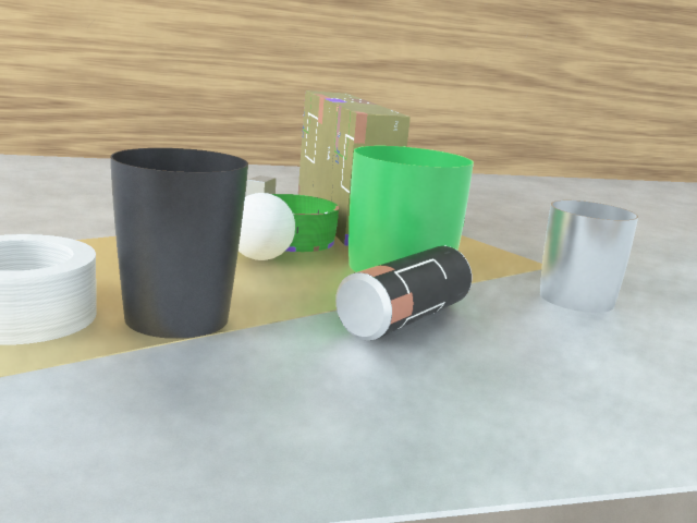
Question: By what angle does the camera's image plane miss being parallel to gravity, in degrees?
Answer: 17 degrees.

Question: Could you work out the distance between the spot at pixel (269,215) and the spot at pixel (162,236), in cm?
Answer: 20 cm.

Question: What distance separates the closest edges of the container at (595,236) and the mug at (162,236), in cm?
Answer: 29 cm.

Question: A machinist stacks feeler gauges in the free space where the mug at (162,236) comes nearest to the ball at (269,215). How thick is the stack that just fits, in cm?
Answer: 8 cm.

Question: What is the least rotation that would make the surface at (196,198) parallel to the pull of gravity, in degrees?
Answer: 3 degrees.

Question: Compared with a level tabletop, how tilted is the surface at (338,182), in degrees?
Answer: 90 degrees.

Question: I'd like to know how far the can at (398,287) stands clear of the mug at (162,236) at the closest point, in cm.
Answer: 8 cm.

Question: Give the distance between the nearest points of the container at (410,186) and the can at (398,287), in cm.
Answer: 2 cm.

